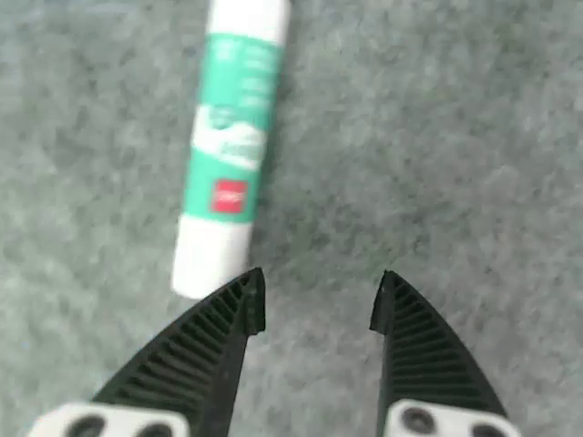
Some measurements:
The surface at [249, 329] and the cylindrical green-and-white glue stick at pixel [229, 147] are 52 millimetres apart.
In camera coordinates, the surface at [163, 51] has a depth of 123 millimetres.
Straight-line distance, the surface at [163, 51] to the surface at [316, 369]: 113 millimetres.
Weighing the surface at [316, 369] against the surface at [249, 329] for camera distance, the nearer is the surface at [249, 329].
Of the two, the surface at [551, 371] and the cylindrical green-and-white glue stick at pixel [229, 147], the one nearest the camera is the cylindrical green-and-white glue stick at pixel [229, 147].
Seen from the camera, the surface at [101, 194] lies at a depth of 128 millimetres.
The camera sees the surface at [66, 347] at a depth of 134 millimetres.
